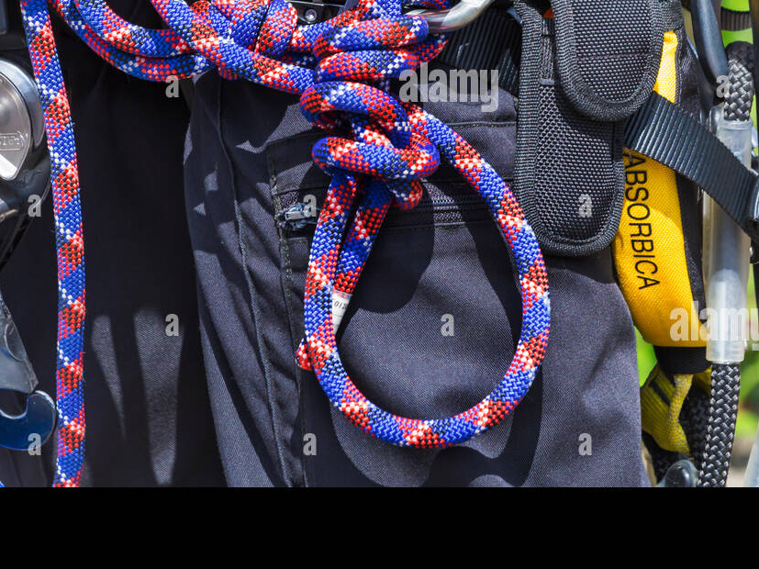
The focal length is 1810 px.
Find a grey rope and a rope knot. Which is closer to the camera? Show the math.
Grey rope: at (726, 374), depth: about 93.6 cm
Rope knot: at (369, 79), depth: about 84.0 cm
Depths: 84.0 < 93.6
Closer to the camera: rope knot
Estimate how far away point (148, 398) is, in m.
0.958
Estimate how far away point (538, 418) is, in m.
0.864
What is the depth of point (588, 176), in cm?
86.6
